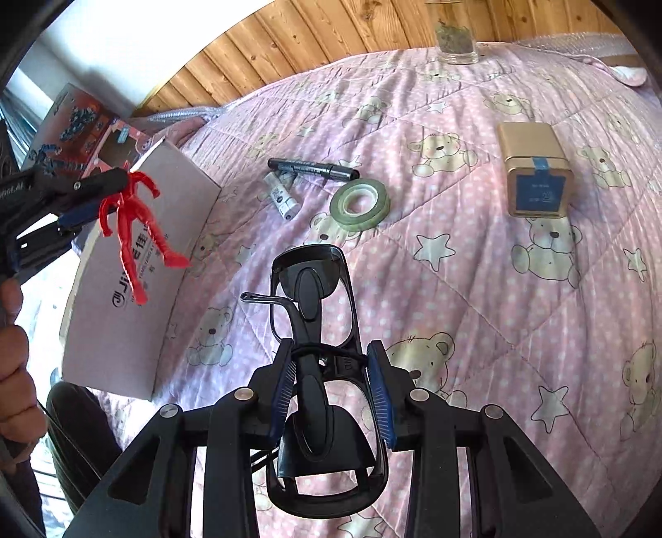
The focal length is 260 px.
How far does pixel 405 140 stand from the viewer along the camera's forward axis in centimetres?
21.1

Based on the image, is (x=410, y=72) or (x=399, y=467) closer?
(x=399, y=467)

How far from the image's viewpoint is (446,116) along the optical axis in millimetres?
203

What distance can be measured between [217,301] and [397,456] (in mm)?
201

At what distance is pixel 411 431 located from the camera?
6.3 cm

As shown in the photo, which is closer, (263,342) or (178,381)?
(263,342)

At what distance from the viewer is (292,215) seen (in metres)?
0.229

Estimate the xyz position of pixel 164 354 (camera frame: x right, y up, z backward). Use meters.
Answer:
(-0.194, -0.085, -0.242)

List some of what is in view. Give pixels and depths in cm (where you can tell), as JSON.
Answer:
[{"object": "cardboard box", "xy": [113, 338]}, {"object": "pink bear-print quilt", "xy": [475, 290], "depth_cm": 13.6}]

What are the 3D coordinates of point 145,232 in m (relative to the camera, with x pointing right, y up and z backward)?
(-0.209, 0.054, -0.228)

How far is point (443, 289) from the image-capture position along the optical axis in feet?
0.477

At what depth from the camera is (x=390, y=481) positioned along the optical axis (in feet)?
0.361

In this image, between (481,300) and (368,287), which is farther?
(368,287)

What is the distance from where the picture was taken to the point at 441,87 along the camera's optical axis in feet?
0.749

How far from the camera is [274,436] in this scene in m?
0.064

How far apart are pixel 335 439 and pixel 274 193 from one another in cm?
23.2

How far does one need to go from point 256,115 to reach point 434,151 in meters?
0.389

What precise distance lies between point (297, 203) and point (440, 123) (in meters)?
0.166
